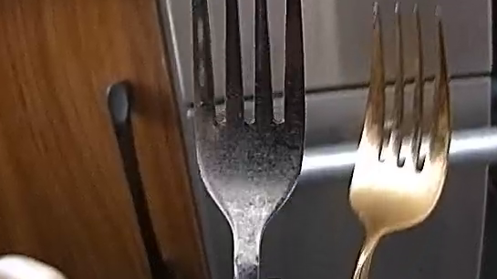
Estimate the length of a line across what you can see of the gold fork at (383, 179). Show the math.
Physical size ≈ 2.5 cm
Edge pixels: (352, 175), (442, 188)
Apparent size = √((442 − 352)² + (188 − 175)²) = 91 px
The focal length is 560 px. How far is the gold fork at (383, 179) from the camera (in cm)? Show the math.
Distance from the camera = focal length × physical size ÷ apparent size = 560 × 2.5 ÷ 91 = 15.4 cm
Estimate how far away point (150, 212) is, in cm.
37.3
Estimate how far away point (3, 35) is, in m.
0.33
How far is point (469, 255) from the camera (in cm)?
39.8
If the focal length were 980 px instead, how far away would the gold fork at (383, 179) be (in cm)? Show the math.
Distance from the camera = focal length × physical size ÷ apparent size = 980 × 2.5 ÷ 91 = 26.9 cm
